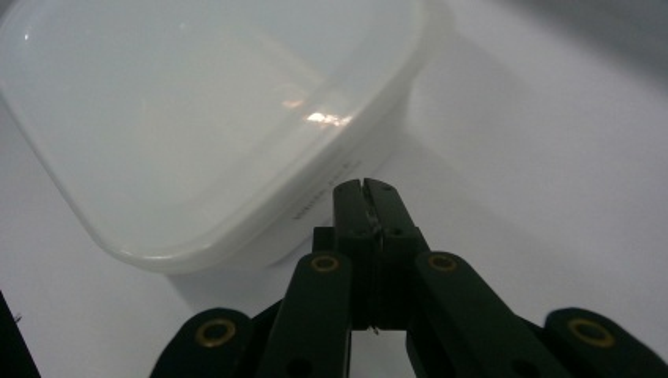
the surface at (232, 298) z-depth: 6 inches
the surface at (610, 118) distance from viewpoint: 6 inches
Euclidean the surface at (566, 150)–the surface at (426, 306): 5 inches
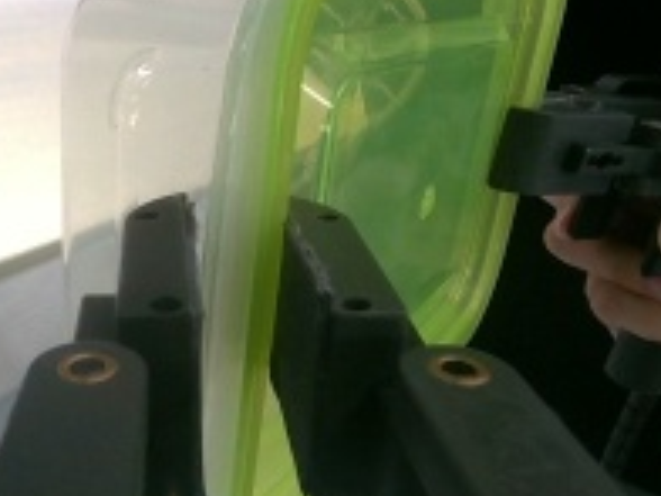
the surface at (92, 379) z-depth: 3 inches
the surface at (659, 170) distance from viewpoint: 9 inches
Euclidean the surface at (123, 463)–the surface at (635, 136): 8 inches
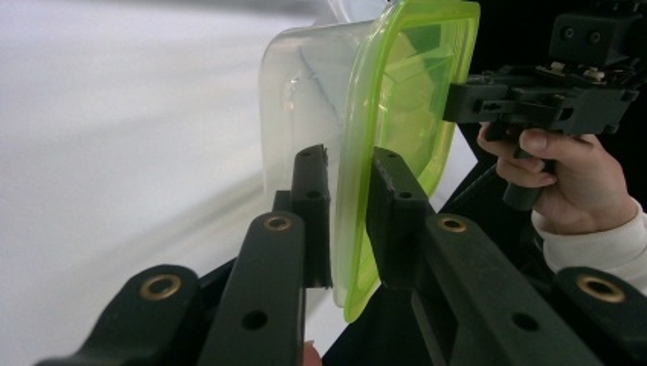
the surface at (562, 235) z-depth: 11 inches
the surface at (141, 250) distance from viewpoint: 7 inches
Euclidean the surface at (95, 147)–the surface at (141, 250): 2 inches
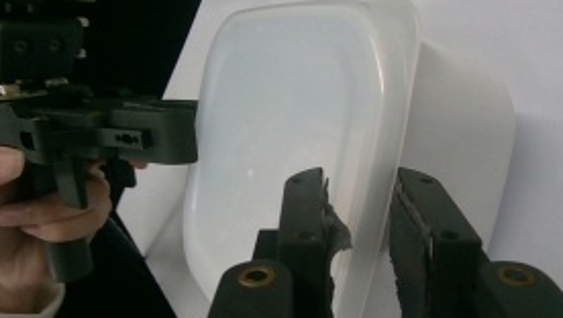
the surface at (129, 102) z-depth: 9 inches
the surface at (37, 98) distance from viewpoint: 9 inches
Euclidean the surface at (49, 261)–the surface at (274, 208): 8 inches
